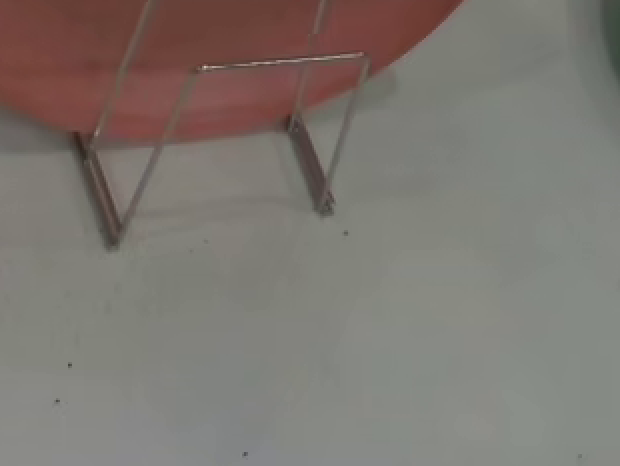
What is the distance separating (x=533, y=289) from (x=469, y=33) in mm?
122

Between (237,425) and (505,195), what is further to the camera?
(505,195)

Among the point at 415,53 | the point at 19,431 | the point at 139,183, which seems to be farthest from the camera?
the point at 415,53

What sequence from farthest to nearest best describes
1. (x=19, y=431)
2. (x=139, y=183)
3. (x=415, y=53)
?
1. (x=415, y=53)
2. (x=139, y=183)
3. (x=19, y=431)

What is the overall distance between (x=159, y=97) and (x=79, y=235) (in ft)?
0.200

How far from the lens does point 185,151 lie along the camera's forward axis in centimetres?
47.2

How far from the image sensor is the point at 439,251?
48.0cm

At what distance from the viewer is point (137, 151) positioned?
1.533ft

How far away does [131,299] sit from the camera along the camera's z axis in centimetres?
43.8

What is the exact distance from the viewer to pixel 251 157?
1.569 ft

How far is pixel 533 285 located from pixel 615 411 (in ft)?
0.195

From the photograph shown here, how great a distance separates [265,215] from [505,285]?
0.099 m

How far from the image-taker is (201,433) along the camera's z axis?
0.420 m

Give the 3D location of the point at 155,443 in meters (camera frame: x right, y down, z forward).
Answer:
(-0.053, 0.071, 0.415)

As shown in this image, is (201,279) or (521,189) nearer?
(201,279)

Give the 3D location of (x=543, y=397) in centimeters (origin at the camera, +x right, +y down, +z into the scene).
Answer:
(8.9, 6.3, 46.1)

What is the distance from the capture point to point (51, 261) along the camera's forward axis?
1.434 feet

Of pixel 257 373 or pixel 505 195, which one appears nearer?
pixel 257 373

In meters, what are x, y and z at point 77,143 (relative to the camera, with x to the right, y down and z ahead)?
(-0.085, -0.033, 0.461)

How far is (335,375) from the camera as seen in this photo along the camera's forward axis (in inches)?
17.46

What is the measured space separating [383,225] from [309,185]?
33 mm

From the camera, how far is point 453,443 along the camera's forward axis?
442mm

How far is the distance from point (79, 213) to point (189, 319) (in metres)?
0.055
